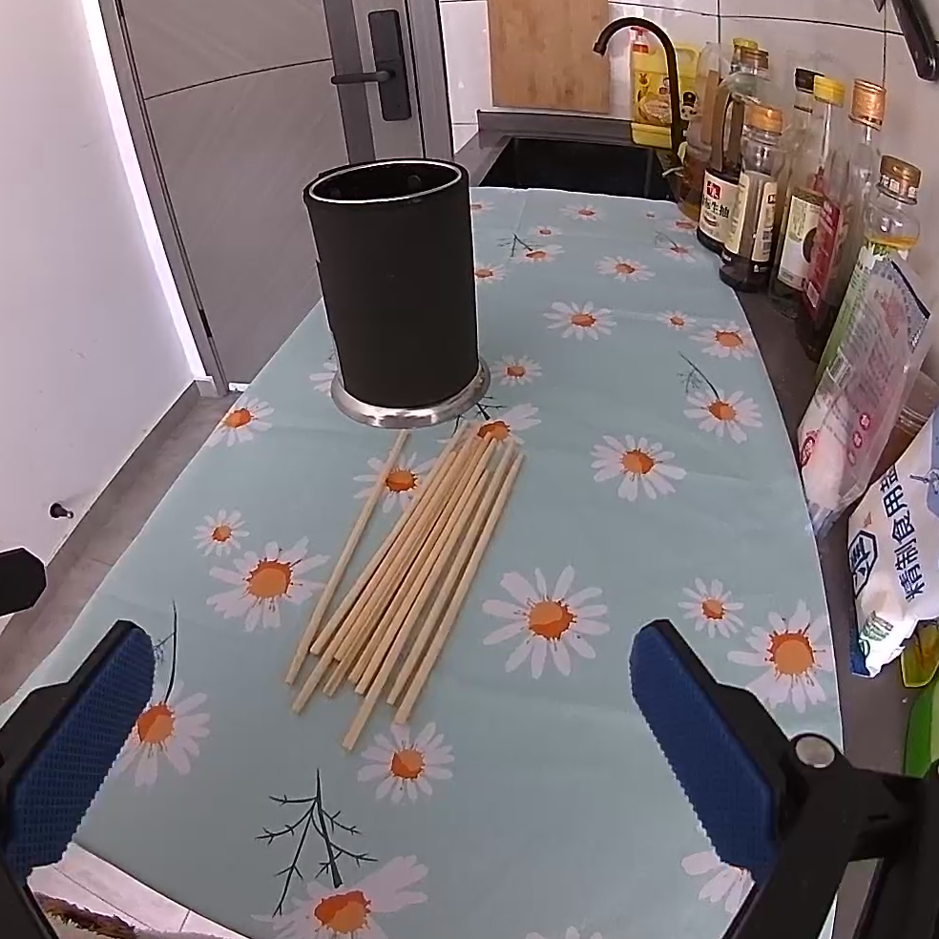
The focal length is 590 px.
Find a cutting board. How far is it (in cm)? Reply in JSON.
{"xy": [550, 11], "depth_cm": 90.0}
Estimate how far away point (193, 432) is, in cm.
190.0
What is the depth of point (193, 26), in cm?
114.3
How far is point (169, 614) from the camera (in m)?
0.316
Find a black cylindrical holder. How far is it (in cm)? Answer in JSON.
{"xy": [391, 227], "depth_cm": 32.1}
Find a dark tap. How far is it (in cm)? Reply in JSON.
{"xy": [614, 29], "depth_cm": 76.5}
